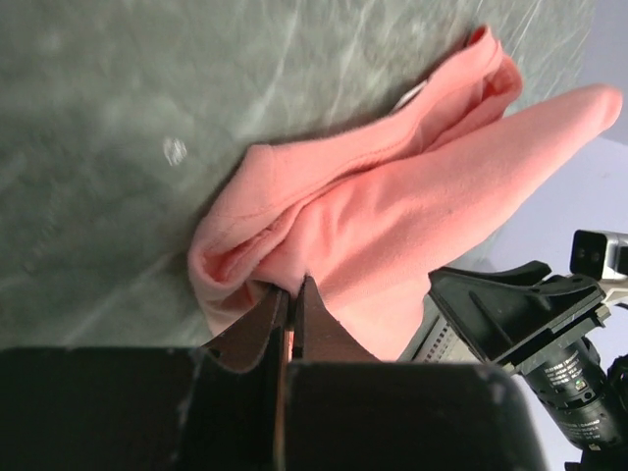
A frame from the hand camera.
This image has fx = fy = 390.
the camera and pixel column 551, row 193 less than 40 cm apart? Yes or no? No
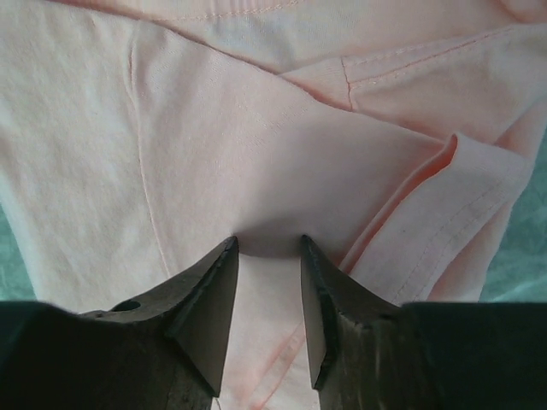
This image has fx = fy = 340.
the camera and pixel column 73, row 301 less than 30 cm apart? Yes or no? Yes
